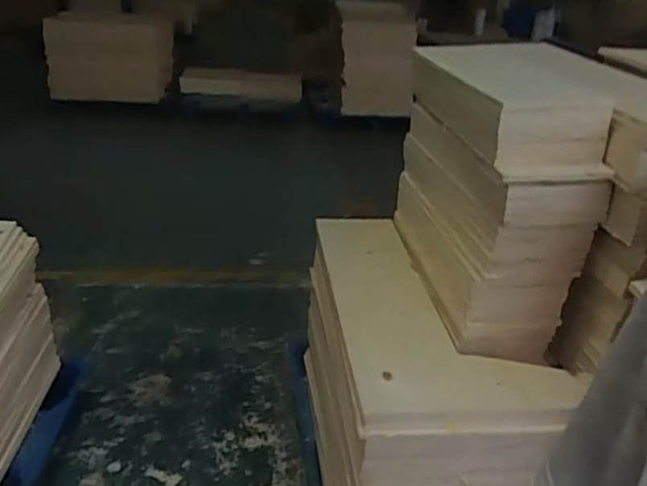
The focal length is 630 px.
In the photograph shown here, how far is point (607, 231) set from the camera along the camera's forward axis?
1.16 meters

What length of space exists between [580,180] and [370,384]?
0.53 m

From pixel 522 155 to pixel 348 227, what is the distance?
0.69 m

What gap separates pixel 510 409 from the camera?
1135 mm

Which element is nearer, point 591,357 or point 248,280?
point 591,357

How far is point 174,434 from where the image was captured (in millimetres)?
1977

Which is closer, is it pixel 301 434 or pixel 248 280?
pixel 301 434

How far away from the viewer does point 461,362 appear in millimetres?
1220

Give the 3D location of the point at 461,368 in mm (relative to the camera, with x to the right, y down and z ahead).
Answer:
(264, 239, 1205)

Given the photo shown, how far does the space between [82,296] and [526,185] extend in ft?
6.73

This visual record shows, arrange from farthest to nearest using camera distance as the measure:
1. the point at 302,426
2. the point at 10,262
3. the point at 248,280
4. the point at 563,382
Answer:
1. the point at 248,280
2. the point at 302,426
3. the point at 10,262
4. the point at 563,382

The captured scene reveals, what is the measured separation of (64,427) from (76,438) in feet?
0.17

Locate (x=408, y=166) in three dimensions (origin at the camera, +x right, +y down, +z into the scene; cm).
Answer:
(20.8, -18.6, 154.0)

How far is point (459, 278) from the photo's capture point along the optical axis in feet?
4.24

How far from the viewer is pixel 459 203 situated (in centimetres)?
136.3

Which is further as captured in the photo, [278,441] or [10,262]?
[278,441]

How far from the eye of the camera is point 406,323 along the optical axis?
133.2 cm

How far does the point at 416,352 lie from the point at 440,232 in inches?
11.51

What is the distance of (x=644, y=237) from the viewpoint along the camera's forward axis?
110.2 centimetres

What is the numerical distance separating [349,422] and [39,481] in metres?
1.04

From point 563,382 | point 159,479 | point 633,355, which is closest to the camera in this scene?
point 633,355

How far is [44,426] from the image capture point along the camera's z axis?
70.31 inches

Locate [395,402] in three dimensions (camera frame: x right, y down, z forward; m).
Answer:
(0.128, 0.284, 1.121)
